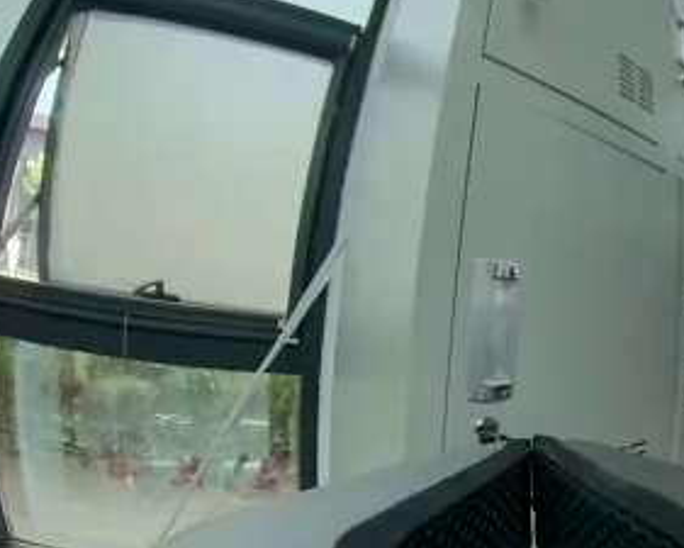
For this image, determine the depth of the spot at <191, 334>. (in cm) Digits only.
88.7
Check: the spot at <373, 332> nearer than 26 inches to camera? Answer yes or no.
yes
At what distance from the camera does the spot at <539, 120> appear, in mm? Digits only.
274
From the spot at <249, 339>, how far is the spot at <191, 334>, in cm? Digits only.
13.0
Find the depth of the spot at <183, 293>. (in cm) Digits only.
103.3
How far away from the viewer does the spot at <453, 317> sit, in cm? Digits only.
25.5
